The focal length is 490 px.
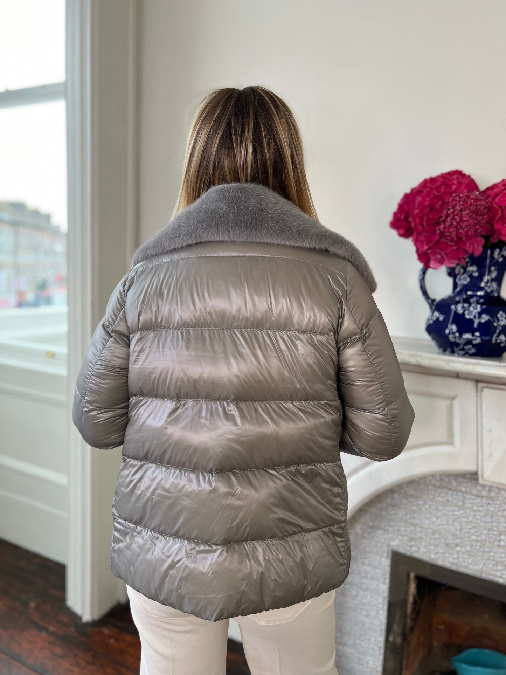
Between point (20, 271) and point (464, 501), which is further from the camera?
point (20, 271)

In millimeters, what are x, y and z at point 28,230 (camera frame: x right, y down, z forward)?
(-996, -476, 2199)

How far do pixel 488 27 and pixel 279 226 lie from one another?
36.7 inches

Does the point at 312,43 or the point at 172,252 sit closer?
the point at 172,252

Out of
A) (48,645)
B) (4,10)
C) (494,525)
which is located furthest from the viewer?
(4,10)

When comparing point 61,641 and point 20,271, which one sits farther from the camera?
point 20,271

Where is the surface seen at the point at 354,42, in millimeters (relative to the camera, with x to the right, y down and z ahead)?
(290, -838, 1408)

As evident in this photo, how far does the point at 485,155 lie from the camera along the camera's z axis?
1.27 meters

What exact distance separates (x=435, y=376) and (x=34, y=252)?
70.5 inches

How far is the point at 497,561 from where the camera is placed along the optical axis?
4.14ft

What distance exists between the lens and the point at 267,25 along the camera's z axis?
1544 mm

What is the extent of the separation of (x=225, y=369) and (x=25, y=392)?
1.65 meters

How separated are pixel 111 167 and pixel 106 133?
0.35 feet

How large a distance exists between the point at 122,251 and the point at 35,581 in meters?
1.34

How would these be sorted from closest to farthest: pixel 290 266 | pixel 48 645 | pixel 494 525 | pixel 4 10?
pixel 290 266 < pixel 494 525 < pixel 48 645 < pixel 4 10

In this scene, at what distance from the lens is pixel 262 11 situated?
1549mm

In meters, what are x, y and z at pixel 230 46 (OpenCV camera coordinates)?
(-0.07, -0.95, 1.62)

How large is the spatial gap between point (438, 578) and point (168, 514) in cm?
91

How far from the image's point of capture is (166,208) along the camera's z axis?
1.78 meters

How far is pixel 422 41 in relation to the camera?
4.32 feet

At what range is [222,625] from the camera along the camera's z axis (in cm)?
92

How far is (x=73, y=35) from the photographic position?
1551mm

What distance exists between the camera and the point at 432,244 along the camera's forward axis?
1146 mm
